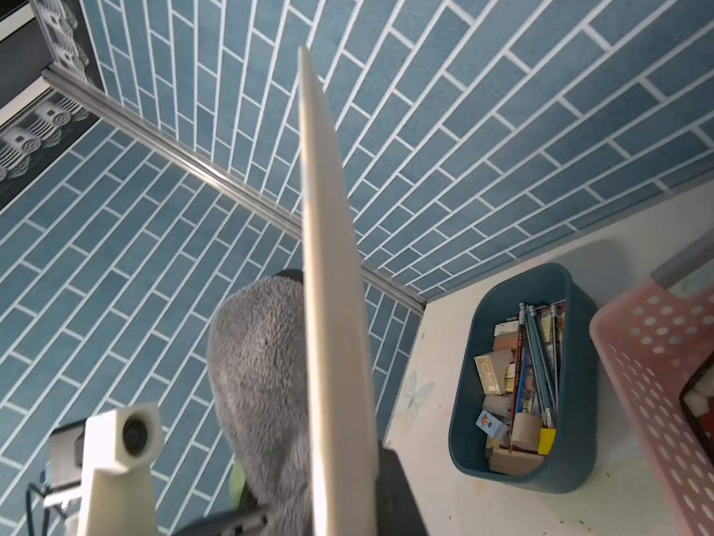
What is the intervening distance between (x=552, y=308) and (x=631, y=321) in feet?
0.474

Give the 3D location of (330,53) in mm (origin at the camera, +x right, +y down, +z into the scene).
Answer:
(-36, -273, 486)

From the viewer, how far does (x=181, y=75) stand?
62.1 cm

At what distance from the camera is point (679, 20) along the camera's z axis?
1.076ft

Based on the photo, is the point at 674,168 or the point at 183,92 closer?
the point at 674,168

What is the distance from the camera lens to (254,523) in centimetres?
16.8

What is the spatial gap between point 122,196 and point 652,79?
33.59 inches

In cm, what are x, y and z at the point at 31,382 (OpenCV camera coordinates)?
(-53.4, 17.4, 58.7)

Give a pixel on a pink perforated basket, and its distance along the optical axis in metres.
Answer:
(640, 359), 0.345 metres

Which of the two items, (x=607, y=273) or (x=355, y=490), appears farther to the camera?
(x=607, y=273)

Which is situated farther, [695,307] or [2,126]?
[2,126]

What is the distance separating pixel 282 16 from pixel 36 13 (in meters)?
0.497

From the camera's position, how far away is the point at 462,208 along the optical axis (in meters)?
0.625

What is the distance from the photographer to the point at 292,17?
1.523 ft

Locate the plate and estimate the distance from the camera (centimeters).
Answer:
[329, 316], 7.5 centimeters

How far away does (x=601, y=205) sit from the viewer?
518mm

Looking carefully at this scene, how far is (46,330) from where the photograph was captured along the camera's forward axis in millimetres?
612

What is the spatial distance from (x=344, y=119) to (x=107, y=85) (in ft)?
1.723

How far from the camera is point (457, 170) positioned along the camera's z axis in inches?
22.20
